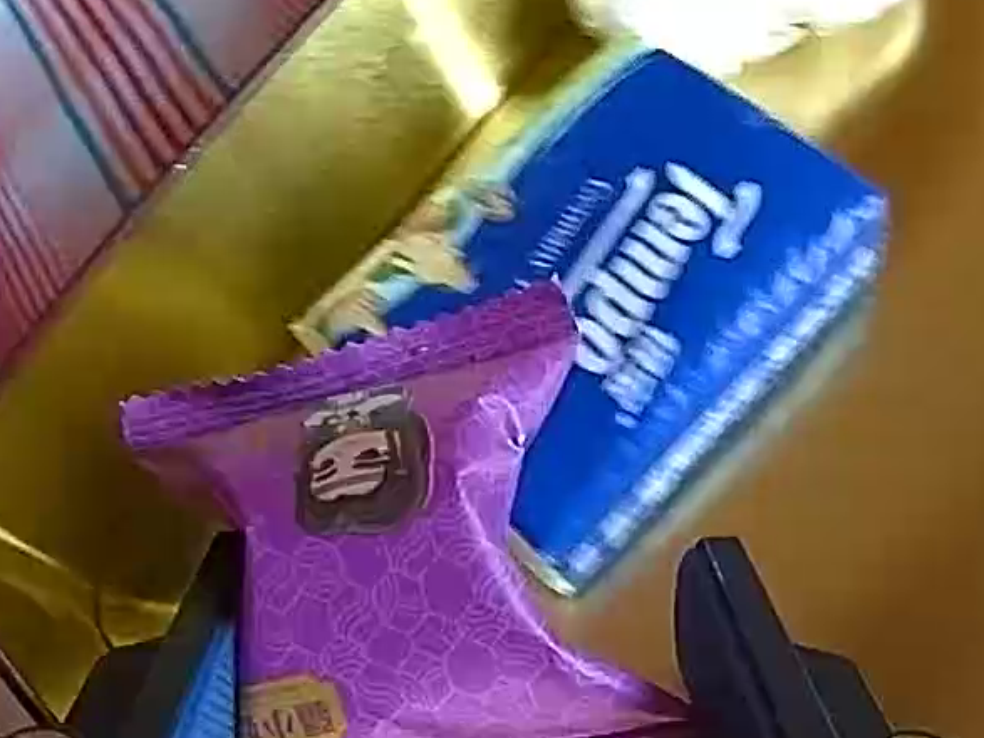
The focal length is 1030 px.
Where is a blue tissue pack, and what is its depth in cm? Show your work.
Position in the image: (699, 237)
Endpoints: (476, 152), (744, 418)
Size in the image = √((744 − 476)² + (418 − 152)²) = 378 px
Real size ≈ 5.6 cm
Distance = focal length × real size / size in the image = 1030 × 5.6 / 378 = 15.3 cm
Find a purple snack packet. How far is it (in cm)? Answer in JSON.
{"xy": [401, 676], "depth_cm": 9.7}
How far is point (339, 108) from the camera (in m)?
0.15
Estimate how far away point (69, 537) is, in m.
0.14
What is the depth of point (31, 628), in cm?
11.9
